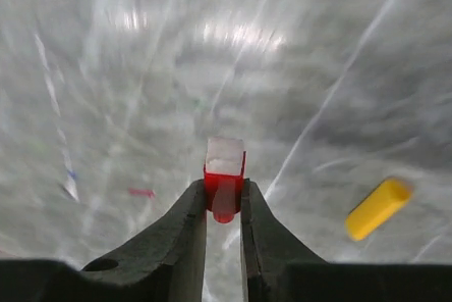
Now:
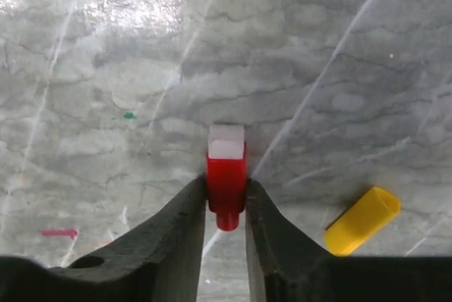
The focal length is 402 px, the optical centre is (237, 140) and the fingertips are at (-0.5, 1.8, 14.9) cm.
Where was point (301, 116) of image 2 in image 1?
[325, 112]
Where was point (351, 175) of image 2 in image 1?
[369, 167]
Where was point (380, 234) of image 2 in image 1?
[397, 224]
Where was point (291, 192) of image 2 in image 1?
[318, 177]
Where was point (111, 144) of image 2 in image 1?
[182, 124]
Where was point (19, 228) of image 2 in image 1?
[115, 185]
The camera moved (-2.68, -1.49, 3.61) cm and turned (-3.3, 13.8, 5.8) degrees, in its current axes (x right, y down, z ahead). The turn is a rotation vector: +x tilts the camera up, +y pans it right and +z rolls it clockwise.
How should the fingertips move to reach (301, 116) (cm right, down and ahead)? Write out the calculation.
In image 1: (325, 112)
Lens distortion: small
Corrected for the turn = (325, 112) rotated by (3.3, -13.8, -5.8) degrees = (223, 86)
Parallax in x = 223 - 301 = -78 px
Pixels from centre = 223 - 237 = -14 px
Depth = (focal length * move right - pixels from centre * move ahead) / parallax = (402 * (-2.68) - (-14) * 3.61) / (-78) = (-1077.36 - (-50.54)) / (-78) = -1026.82 / (-78) = 13.2 cm
Right of the camera = (x - centre x) * depth / focal length = (301 - 237) * 13.2 / 402 = 2.1 cm
Down from the camera = (y - centre y) * depth / focal length = (116 - 140) * 13.2 / 402 = -0.8 cm
From the fingertips = (right, down, depth) - fingertips = (2.1, -0.8, 13.2) - (-0.5, 1.8, 14.9) = (2.6, -2.6, -1.7) cm
Would closing now pinch that exact spot? no
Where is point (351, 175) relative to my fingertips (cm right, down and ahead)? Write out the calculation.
In image 1: (369, 167)
Lens distortion: small
Corrected for the turn = (369, 167) rotated by (3.3, -13.8, -5.8) degrees = (269, 135)
Parallax in x = 269 - 351 = -82 px
Pixels from centre = 269 - 237 = 32 px
Depth = (focal length * move right - pixels from centre * move ahead) / parallax = (402 * (-2.68) - 32 * 3.61) / (-82) = (-1077.36 - 115.52) / (-82) = -1192.88 / (-82) = 14.5 cm
Right of the camera = (x - centre x) * depth / focal length = (351 - 237) * 14.5 / 402 = 4.1 cm
Down from the camera = (y - centre y) * depth / focal length = (175 - 140) * 14.5 / 402 = 1.3 cm
From the fingertips = (right, down, depth) - fingertips = (4.1, 1.3, 14.5) - (-0.5, 1.8, 14.9) = (4.6, -0.5, -0.4) cm
Would closing now pinch that exact spot? maybe
